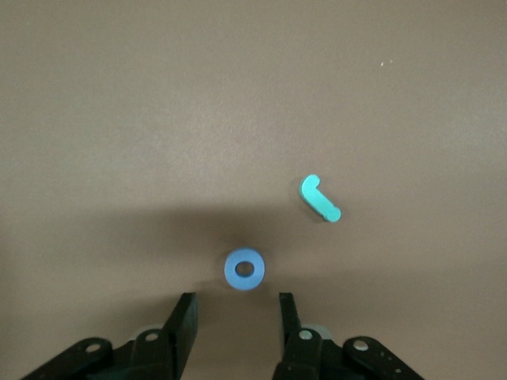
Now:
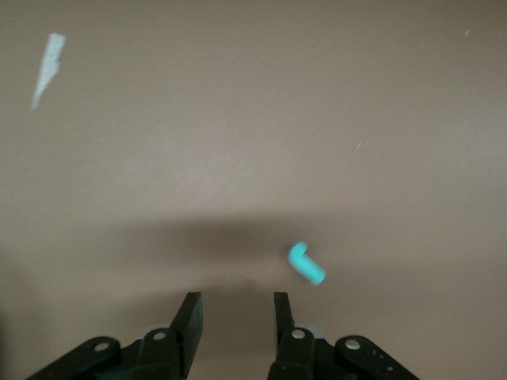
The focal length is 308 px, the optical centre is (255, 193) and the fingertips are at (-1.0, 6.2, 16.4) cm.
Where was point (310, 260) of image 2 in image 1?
[324, 196]
